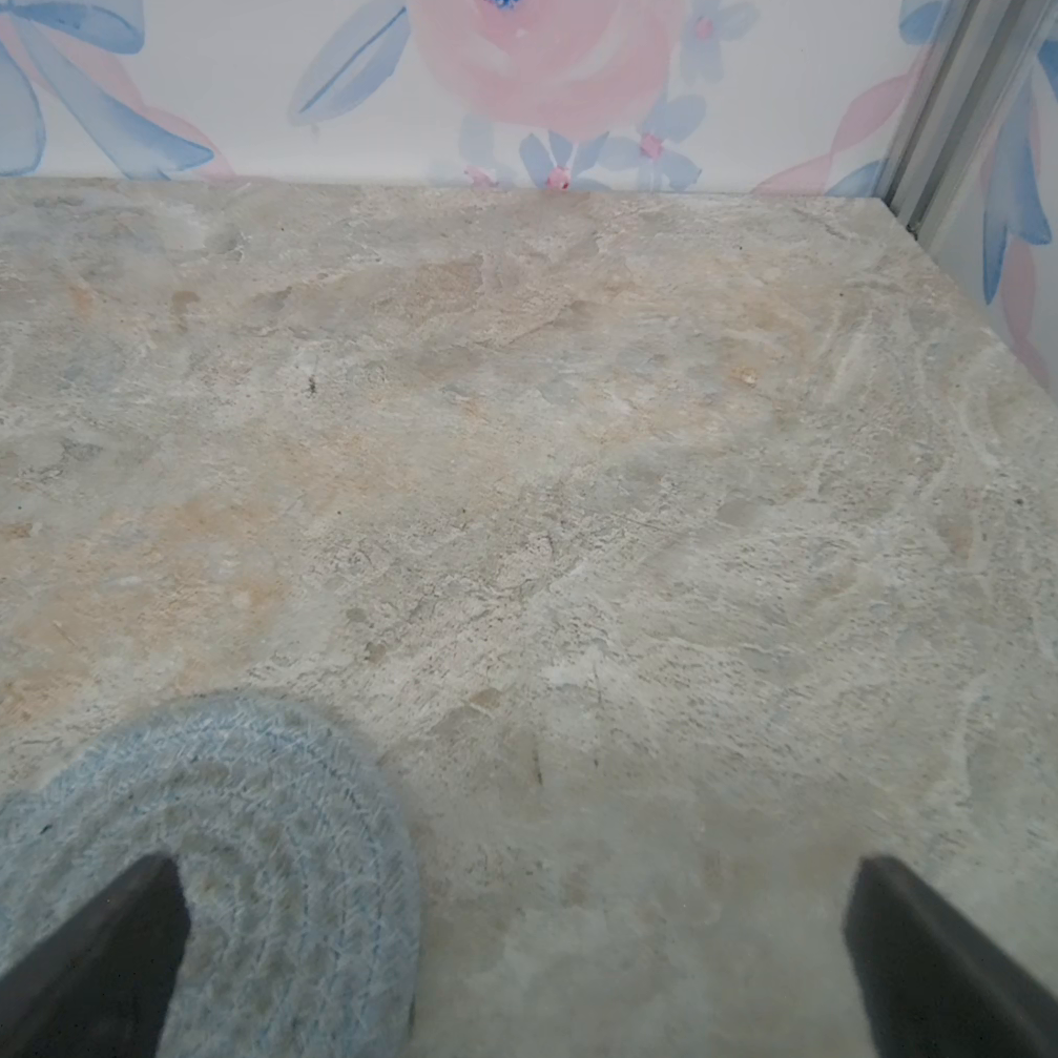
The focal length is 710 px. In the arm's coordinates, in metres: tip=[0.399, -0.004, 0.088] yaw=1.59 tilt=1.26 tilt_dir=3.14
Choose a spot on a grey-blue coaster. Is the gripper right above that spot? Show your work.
Grey-blue coaster: pixel (230, 784)
Where the gripper would land: (505, 1028)
Error right in the picture ~ -0.069 m
Error up in the picture ~ 0.045 m
Picture right, in the arm's axes = (cos(yaw), sin(yaw)) = (cos(1.59), sin(1.59)) = (-0.019, 1.000)
Picture up, in the arm's axes = (-sin(yaw), cos(yaw)) = (-1.000, -0.019)
Move = error right * picture right + error up * picture up = -0.069 * (-0.019, 1.000) + 0.045 * (-1.000, -0.019) = (-0.044, -0.070) m
New position = tip + move = (0.399, -0.004) + (-0.044, -0.070) = (0.355, -0.074) m
Length of the move = sqrt((-0.044)**2 + (-0.070)**2) = 0.083 m
Lined up (within 0.02 m)? 0.083 >= 0.02, so no
